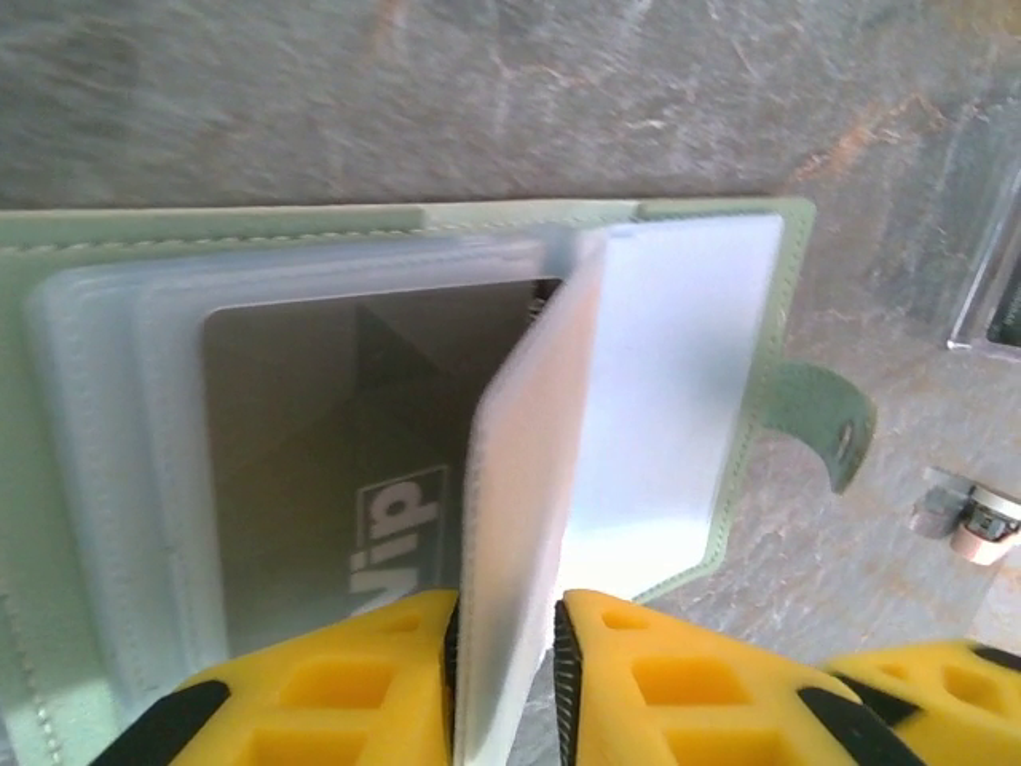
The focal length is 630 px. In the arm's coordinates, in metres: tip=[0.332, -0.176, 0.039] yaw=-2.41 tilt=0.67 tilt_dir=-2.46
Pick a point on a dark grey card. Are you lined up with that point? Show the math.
Dark grey card: at (335, 447)
Going straight down, the gripper lands at: (507, 613)
Error right in the picture ~ -0.012 m
Error up in the picture ~ 0.021 m
Picture right, in the arm's axes = (cos(yaw), sin(yaw)) = (cos(-2.41), sin(-2.41)) = (-0.744, -0.668)
Picture up, in the arm's axes = (-sin(yaw), cos(yaw)) = (0.668, -0.744)
Move = error right * picture right + error up * picture up = -0.012 * (-0.744, -0.668) + 0.021 * (0.668, -0.744) = (0.023, -0.008) m
New position = tip + move = (0.332, -0.176) + (0.023, -0.008) = (0.355, -0.184) m
Distance to move = sqrt(0.023**2 + (-0.008)**2) = 0.024 m
Lined up (within 0.02 m)? 0.024 >= 0.02, so no
